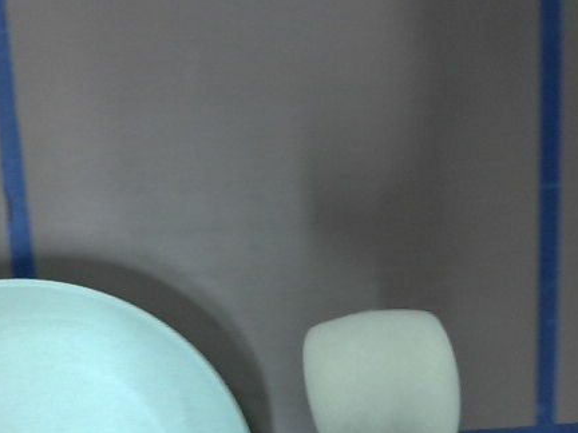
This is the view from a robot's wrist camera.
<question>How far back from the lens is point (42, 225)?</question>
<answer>0.290 m</answer>
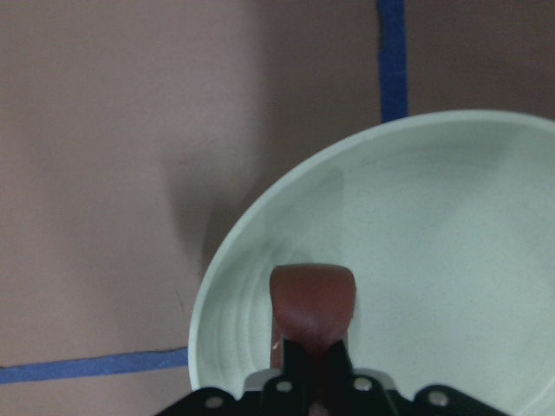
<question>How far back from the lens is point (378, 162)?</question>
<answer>0.150 m</answer>
